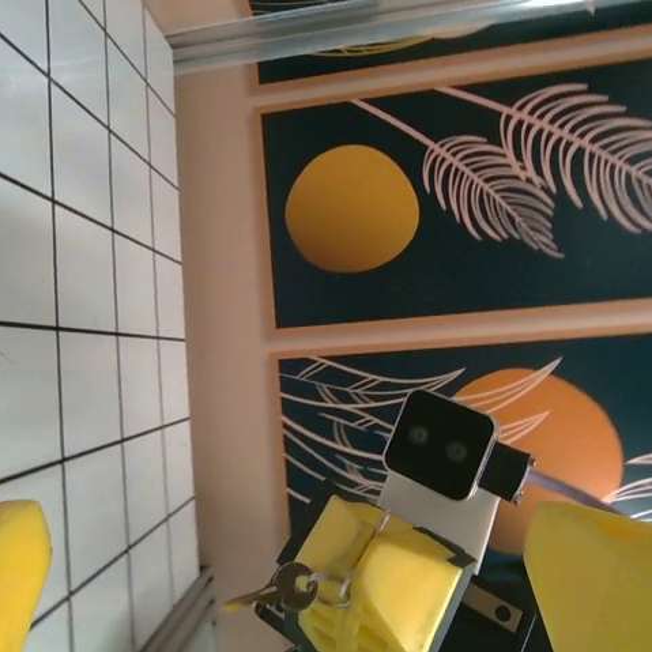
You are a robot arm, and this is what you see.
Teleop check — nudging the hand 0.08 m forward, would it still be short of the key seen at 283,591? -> No
